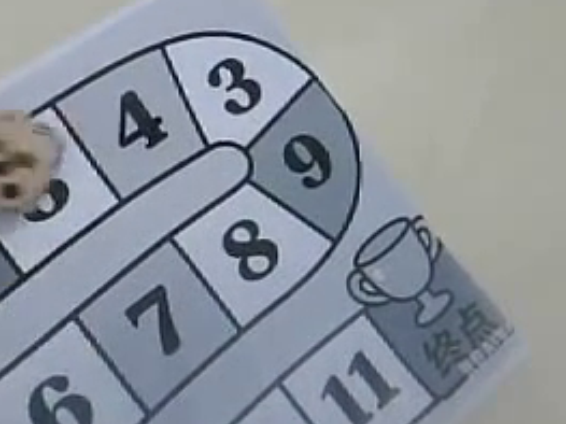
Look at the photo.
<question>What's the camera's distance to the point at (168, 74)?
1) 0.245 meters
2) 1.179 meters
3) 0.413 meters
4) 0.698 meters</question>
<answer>3</answer>
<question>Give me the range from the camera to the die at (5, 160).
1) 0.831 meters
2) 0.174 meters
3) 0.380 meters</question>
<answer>3</answer>
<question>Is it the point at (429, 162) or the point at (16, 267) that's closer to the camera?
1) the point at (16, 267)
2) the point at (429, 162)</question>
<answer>1</answer>
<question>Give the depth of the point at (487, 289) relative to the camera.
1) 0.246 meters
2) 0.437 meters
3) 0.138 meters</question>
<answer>2</answer>
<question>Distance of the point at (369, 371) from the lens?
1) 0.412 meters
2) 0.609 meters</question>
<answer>1</answer>
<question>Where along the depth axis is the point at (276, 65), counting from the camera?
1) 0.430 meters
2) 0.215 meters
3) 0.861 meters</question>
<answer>1</answer>
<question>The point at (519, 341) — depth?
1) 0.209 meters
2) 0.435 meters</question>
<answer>2</answer>
